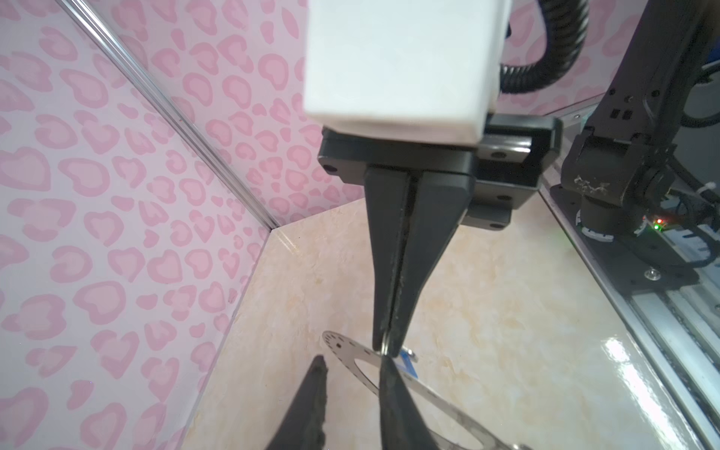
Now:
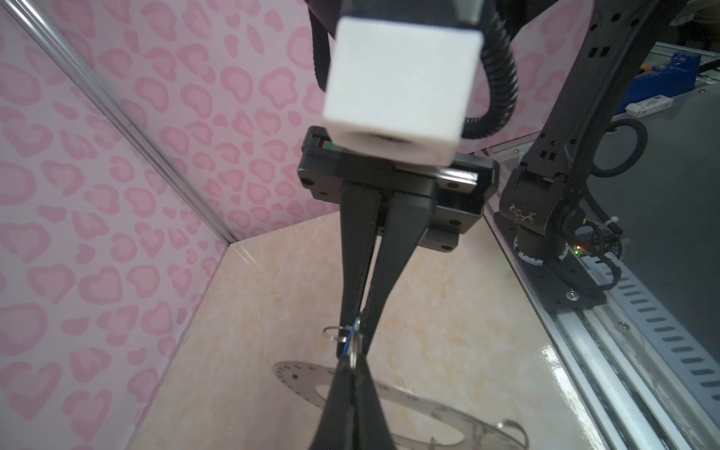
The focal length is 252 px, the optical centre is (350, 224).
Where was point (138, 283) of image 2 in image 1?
[195, 265]
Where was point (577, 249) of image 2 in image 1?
[658, 223]
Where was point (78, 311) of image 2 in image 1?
[148, 288]
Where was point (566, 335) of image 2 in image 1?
[644, 319]
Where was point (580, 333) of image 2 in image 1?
[663, 316]
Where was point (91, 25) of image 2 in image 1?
[144, 28]
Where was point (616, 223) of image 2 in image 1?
[713, 190]
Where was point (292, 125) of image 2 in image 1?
hidden
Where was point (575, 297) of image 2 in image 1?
[656, 276]
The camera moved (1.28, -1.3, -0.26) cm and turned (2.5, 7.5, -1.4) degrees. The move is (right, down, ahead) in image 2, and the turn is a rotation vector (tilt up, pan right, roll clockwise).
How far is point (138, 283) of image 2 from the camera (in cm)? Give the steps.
Same point in image 1: (195, 265)
Lens distortion: small
Without the rotation = (195, 265) rotated by (-2.5, -7.5, 1.4) degrees = (142, 276)
Shift in y = 276 - 283 = -7 px, too small to triangulate
Estimated depth ≈ 56.4 cm
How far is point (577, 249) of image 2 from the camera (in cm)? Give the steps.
Same point in image 1: (658, 223)
Lens distortion: small
Without the rotation = (658, 223) rotated by (-2.5, -7.5, 1.4) degrees = (587, 240)
Shift in x = 587 - 577 = 10 px
Pixels from centre = 587 - 350 = 237 px
Depth = (focal length · move right - pixels from centre · move ahead) / shift = (252 · 1.28 - 237 · (-0.26)) / 10 = (322.56 - (-61.62)) / 10 = 384.18 / 10 = 38.4 cm
